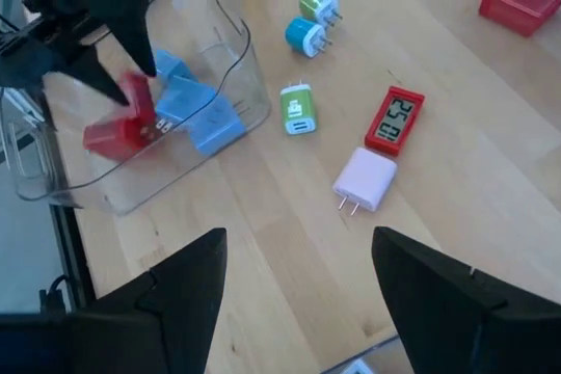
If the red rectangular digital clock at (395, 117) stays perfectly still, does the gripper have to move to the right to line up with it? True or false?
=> true
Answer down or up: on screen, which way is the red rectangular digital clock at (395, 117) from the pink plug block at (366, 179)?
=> up
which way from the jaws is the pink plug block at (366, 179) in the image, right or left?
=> right
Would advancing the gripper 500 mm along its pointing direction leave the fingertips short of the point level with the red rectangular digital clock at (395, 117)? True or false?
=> false
